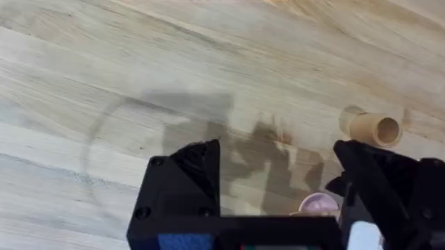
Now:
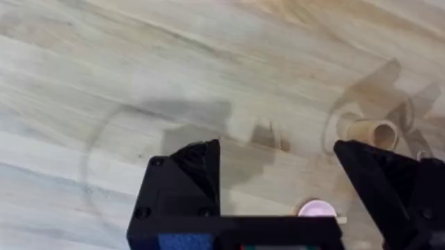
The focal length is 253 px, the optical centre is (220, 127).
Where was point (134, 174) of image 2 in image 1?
[135, 167]
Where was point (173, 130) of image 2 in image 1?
[175, 122]
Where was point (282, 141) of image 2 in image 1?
[284, 134]
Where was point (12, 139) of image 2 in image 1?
[14, 130]
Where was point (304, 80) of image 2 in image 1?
[307, 73]
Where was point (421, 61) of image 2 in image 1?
[427, 54]
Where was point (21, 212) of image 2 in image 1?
[23, 204]
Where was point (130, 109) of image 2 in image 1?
[131, 101]
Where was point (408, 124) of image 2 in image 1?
[412, 118]
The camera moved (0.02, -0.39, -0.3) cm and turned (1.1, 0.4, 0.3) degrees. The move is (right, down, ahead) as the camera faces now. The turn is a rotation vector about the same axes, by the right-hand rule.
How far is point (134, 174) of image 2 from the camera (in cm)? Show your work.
Same point in image 1: (135, 167)
Lens distortion: small
Without the rotation = (135, 167) rotated by (-1.1, -0.4, -0.3) degrees = (133, 173)
Parallax in x = 133 − 134 = -1 px, too small to triangulate
Estimated depth ≈ 42.0 cm
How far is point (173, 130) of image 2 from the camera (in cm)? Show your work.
Same point in image 1: (175, 122)
Lens distortion: small
Without the rotation = (175, 122) rotated by (-1.1, -0.4, -0.3) degrees = (173, 127)
Parallax in y = 127 − 130 = -3 px, too small to triangulate
Estimated depth ≈ 43.0 cm
